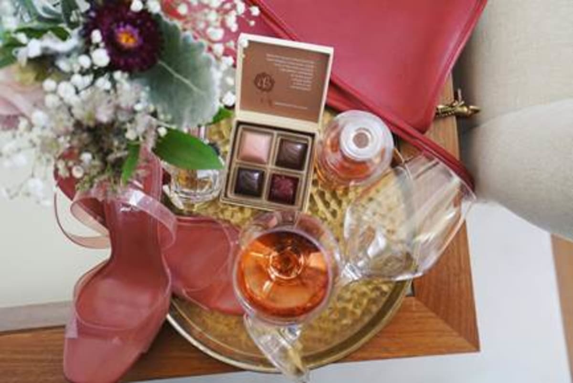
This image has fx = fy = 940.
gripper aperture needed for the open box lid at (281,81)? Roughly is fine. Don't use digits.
Eight centimetres
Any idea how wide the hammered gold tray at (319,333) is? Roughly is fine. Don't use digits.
Twenty-four centimetres
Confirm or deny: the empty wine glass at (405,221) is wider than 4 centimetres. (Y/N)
Y
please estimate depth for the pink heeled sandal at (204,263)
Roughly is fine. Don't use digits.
Eighty-five centimetres
